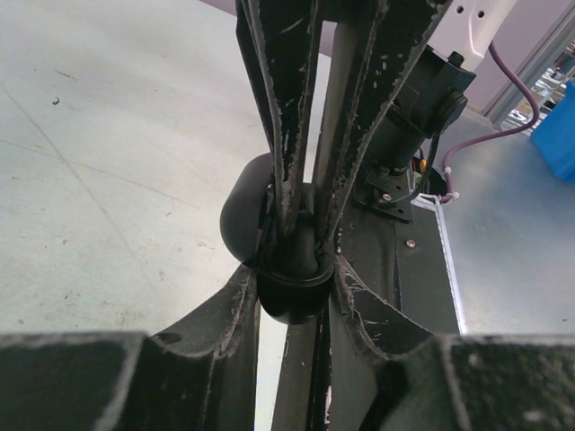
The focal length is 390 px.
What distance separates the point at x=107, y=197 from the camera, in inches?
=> 12.2in
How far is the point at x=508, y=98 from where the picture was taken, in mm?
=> 689mm
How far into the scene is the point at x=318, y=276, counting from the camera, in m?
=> 0.116m
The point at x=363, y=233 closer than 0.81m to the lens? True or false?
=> true
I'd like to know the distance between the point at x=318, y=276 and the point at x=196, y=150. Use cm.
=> 29.4cm
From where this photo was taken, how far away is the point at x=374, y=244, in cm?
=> 37.1cm
